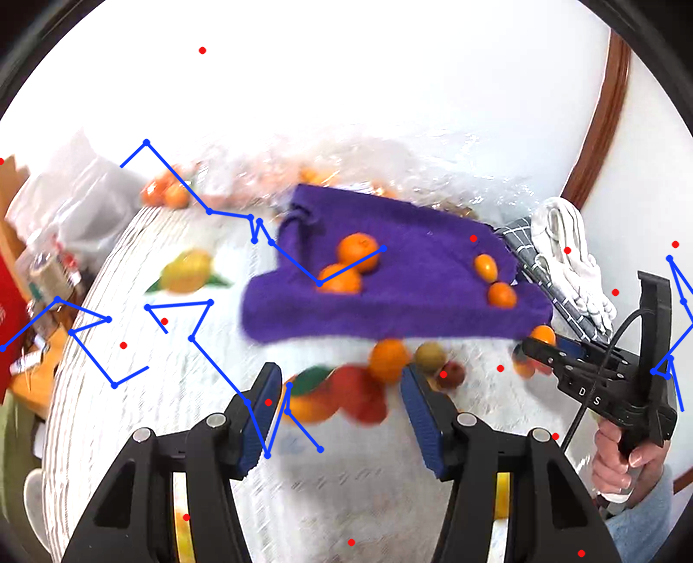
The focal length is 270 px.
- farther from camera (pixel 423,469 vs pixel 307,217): pixel 307,217
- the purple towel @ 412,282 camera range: 0.29 metres
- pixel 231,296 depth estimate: 0.22 metres
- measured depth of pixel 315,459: 0.15 metres
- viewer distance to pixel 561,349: 0.17 metres
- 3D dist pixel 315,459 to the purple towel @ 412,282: 0.21 metres
